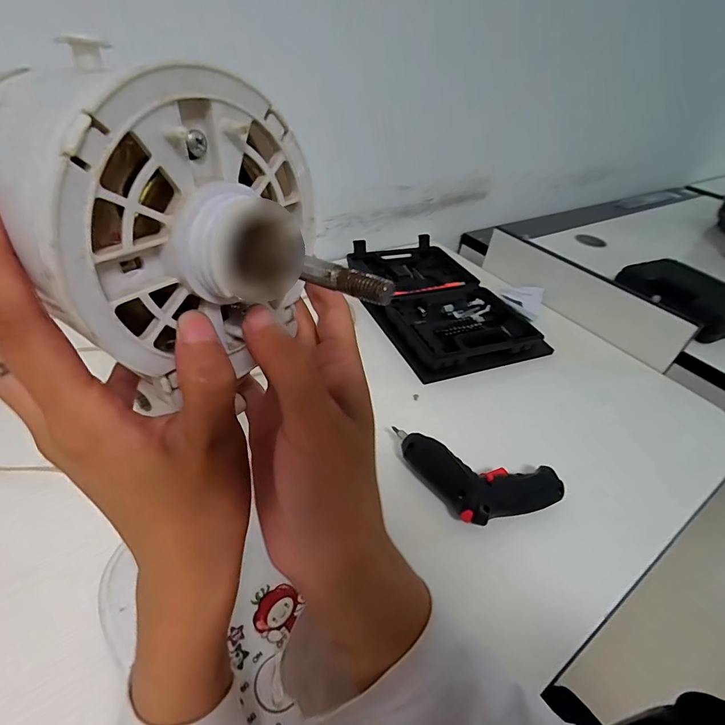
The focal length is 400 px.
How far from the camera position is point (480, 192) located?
96.8 centimetres

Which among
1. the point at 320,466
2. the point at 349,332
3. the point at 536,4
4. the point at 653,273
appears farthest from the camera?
the point at 536,4

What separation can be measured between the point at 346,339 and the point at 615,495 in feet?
2.169

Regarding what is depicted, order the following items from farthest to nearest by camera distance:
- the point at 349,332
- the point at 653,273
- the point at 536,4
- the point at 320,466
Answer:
the point at 536,4
the point at 653,273
the point at 349,332
the point at 320,466

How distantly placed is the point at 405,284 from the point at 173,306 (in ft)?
2.046

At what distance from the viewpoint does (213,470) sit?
152mm

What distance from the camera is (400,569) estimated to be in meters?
0.172

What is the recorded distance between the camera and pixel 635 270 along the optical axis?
83.6 cm

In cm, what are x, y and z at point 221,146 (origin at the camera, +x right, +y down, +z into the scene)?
(-4.6, -7.1, 13.2)

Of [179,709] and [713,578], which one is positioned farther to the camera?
[713,578]

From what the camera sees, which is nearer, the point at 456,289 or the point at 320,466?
the point at 320,466

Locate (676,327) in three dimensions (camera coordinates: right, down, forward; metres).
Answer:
(0.497, -0.055, 0.638)

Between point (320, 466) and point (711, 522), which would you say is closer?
point (320, 466)

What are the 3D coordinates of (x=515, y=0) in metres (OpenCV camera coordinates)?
(0.389, -0.921, 1.026)

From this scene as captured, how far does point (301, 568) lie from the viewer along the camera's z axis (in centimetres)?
16.0

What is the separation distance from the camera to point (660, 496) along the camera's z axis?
607 mm

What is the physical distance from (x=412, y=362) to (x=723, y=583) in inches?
55.46

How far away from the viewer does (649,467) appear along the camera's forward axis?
23.90 inches

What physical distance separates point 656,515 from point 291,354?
2.323 feet

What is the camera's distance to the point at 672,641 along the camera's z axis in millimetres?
1289

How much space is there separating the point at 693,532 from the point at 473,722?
5.025 feet

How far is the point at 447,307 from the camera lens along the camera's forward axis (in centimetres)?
69.1

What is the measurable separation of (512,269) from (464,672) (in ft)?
2.479
